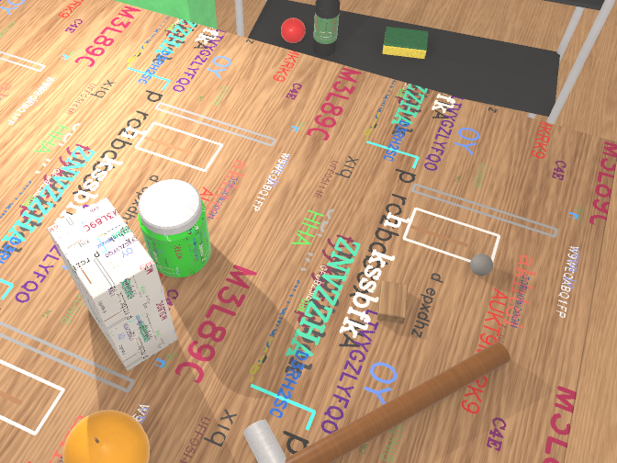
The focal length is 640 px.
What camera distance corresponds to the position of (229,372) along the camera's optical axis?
701 millimetres

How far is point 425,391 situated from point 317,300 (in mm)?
162

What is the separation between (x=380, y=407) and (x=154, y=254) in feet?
0.987

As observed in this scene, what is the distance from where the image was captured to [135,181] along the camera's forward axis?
848mm

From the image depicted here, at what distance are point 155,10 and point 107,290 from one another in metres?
1.525

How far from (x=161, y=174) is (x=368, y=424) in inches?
16.85

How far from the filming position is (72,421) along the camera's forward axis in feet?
2.171

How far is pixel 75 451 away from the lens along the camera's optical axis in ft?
1.892

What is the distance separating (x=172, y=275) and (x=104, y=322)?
0.162 metres

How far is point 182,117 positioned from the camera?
91.9 cm

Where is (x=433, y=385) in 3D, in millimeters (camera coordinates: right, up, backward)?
(130, -160, -676)

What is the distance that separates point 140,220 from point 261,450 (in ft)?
0.912

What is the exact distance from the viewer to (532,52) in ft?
5.582

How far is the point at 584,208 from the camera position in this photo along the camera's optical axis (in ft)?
2.792

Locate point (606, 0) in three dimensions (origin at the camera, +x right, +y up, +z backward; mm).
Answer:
(590, 458, -1312)

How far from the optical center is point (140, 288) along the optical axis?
23.60 inches

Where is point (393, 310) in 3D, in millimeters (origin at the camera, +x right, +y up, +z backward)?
(96, -90, -734)

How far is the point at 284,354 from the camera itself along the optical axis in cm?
71.6
